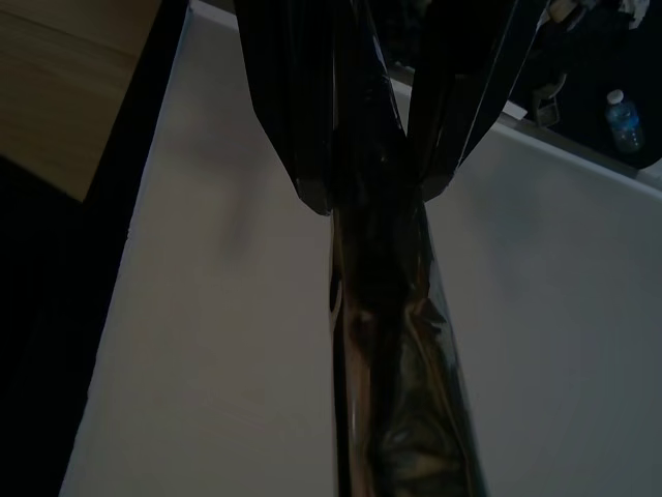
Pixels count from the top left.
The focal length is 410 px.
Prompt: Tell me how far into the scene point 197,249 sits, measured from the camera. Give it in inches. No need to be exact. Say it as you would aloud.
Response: thirteen inches

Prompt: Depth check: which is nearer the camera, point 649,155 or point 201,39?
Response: point 201,39

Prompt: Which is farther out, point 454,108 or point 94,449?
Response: point 94,449

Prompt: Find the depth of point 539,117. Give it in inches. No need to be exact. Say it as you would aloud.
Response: thirty-two inches

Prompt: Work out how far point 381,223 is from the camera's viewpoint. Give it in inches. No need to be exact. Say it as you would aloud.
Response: three inches

